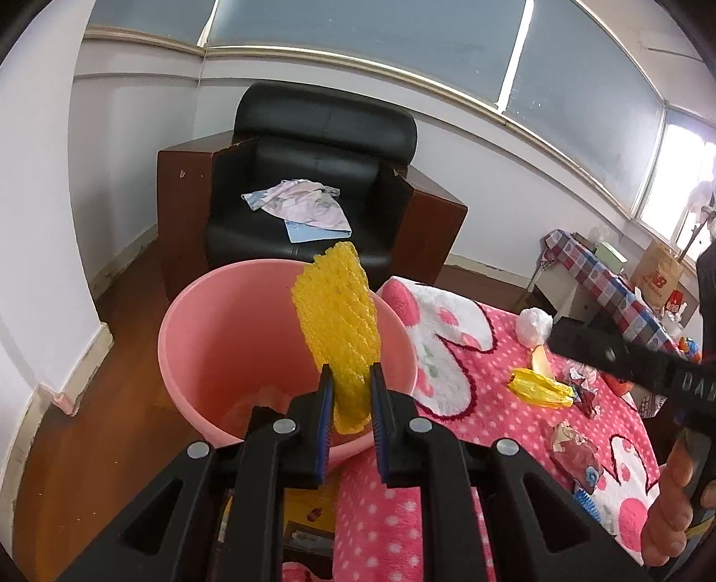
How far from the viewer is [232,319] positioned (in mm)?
294

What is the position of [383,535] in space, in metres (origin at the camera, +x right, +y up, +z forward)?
(0.018, -0.162, 0.136)

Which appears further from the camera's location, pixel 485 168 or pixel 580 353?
pixel 485 168

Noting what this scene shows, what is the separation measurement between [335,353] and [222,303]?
0.691 ft

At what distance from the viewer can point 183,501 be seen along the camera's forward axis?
4.3 cm

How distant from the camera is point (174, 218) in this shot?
0.69 meters

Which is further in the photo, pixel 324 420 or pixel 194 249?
pixel 194 249

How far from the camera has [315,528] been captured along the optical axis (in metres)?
0.27

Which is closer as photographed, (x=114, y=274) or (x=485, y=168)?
(x=114, y=274)

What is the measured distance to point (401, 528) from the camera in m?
0.14

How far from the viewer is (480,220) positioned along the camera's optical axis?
1.59 metres

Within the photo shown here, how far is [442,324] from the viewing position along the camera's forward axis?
0.35 meters

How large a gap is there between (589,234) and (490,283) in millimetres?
997

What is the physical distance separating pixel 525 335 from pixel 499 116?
1363 mm

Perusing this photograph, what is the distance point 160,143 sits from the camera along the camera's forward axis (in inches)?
36.86

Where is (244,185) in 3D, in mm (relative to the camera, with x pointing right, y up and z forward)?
(-418, 394, 939)

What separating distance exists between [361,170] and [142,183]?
0.99 meters
